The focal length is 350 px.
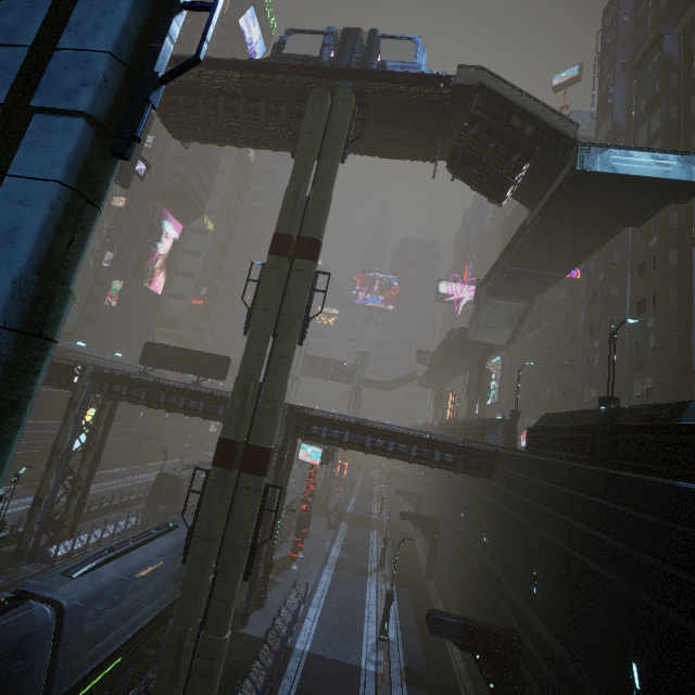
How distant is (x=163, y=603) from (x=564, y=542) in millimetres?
18401

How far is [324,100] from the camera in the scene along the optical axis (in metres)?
16.9

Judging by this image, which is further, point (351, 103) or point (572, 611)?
point (351, 103)

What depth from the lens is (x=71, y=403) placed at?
2261 centimetres

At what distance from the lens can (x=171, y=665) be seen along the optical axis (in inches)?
474

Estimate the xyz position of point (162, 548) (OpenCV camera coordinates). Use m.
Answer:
(-9.73, 10.59, 18.27)

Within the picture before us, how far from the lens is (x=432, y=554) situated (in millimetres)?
30641

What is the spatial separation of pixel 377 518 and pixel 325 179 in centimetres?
4412

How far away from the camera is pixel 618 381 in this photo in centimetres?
2777

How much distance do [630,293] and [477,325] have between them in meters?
13.7

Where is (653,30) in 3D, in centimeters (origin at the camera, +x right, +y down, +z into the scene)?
(2808, -2908, 3192)

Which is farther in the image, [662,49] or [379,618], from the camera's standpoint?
[662,49]

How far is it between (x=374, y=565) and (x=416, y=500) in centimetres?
1328

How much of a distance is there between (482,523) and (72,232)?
23642 millimetres

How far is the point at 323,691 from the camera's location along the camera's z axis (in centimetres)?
1554

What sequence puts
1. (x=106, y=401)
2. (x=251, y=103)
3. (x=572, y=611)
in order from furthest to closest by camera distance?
(x=106, y=401), (x=251, y=103), (x=572, y=611)

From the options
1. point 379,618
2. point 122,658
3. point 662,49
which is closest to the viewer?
point 122,658

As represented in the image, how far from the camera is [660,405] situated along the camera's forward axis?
1015 cm

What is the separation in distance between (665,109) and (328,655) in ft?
140

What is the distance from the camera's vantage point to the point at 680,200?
17.3 meters

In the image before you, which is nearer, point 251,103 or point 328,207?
point 328,207

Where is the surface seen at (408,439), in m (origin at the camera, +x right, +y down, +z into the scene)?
(3.56, 5.32, 20.16)

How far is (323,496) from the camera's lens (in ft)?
158
